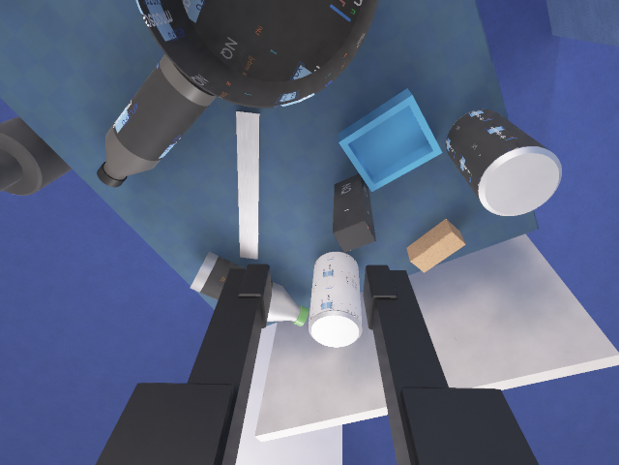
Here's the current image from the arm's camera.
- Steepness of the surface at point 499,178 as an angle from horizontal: 0°
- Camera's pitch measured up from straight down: 35°
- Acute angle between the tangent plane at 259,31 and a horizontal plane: 0°
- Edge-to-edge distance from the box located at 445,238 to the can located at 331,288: 7 centimetres
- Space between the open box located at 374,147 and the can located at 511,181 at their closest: 1 centimetre
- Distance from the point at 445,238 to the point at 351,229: 16 centimetres
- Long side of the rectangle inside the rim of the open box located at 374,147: 7 centimetres
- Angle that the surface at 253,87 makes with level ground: 83°
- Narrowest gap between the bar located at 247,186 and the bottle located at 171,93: 3 centimetres
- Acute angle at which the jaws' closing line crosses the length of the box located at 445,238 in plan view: 49°
